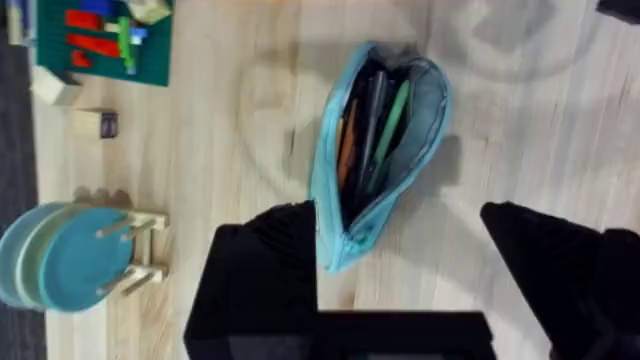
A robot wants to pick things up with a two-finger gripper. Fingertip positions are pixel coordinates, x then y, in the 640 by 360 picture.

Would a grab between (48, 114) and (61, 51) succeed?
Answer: Yes

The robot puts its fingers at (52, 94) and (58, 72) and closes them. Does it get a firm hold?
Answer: No

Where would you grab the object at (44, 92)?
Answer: [[45, 111], [76, 58]]

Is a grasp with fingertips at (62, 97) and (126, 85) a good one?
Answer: No

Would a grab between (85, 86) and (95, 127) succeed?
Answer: No

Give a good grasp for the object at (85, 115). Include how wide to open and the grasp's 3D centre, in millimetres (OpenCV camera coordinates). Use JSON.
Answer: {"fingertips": [[93, 153], [100, 88]], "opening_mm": 76, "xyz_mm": [-255, -72, 422]}

